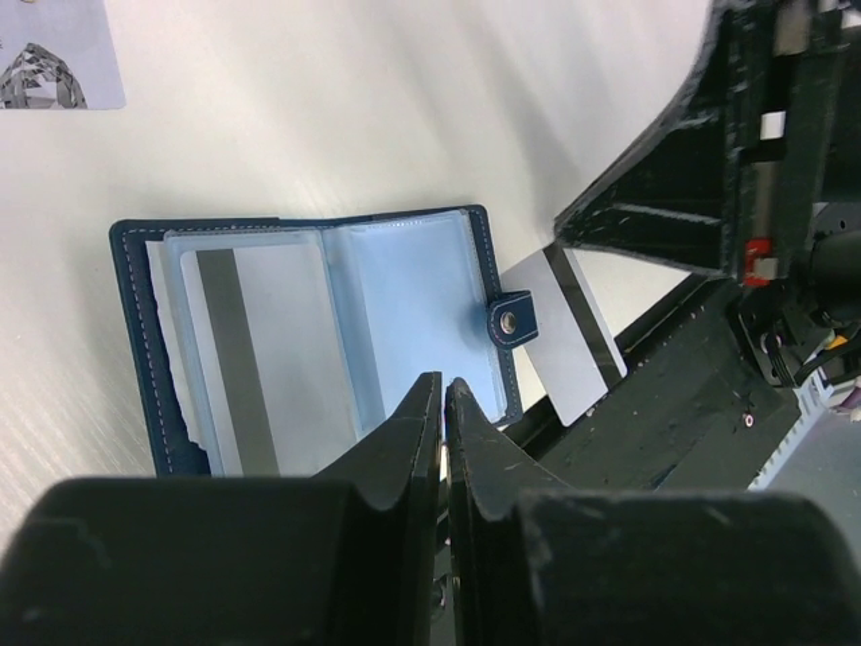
> If I poke the grey card @ (58, 59) on its left side, will it slide toward the centre of the photo?
yes
> As the camera sees it, are both 'the gripper isn't left of the grey card @ (58, 59)' and 'the grey card @ (58, 59) isn't right of the gripper' true?
yes
